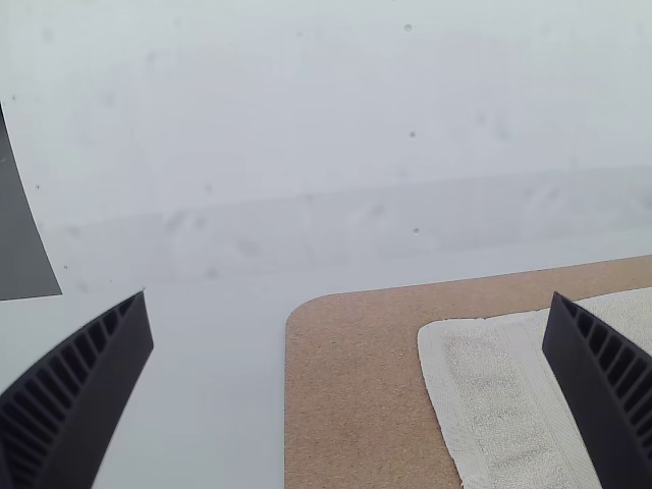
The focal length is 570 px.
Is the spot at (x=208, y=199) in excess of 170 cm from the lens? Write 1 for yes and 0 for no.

0

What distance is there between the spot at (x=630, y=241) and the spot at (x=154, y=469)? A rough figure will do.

Straight line: 47 cm.

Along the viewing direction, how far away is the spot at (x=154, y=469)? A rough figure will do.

Approximately 33 cm.

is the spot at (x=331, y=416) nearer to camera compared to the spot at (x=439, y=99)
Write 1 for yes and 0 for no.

1

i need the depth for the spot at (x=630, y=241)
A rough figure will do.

The camera is 50 cm from the spot at (x=630, y=241).

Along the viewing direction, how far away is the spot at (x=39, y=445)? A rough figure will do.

Roughly 8 cm.

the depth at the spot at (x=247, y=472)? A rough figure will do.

That's 32 cm.

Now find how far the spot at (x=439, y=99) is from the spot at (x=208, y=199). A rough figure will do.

Roughly 35 cm.

